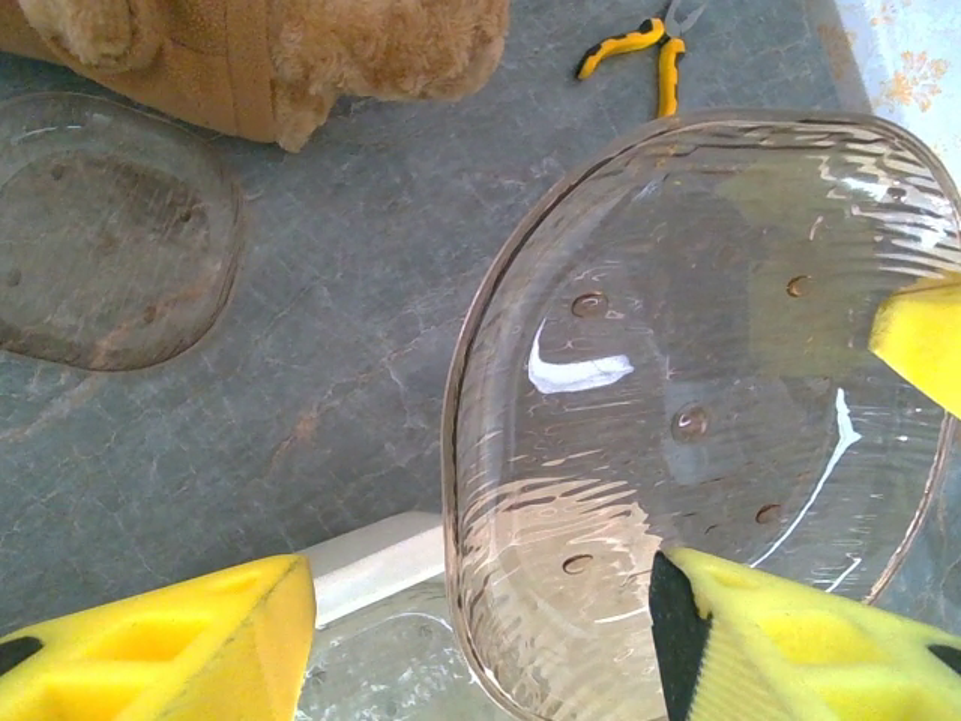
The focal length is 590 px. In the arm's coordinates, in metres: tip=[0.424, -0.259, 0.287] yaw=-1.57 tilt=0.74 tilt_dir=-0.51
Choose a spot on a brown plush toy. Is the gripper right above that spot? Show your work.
Brown plush toy: pixel (248, 68)
Spot straight below the gripper: (296, 501)
Gap right in the picture ≈ -0.041 m
Gap up in the picture ≈ 0.209 m
Picture right, in the arm's axes = (cos(yaw), sin(yaw)) = (cos(-1.57), sin(-1.57)) = (0.001, -1.000)
Picture up, in the arm's axes = (-sin(yaw), cos(yaw)) = (1.000, 0.001)
Move = gap right × picture right + gap up × picture up = -0.041 × (0.001, -1.000) + 0.209 × (1.000, 0.001) = (0.209, 0.041) m
New position = tip + move = (0.424, -0.259) + (0.209, 0.041) = (0.633, -0.218) m
Distance to move = √(0.209² + 0.041²) = 0.213 m
Lined up (within 0.02 m)? 0.213 ≥ 0.02, so no
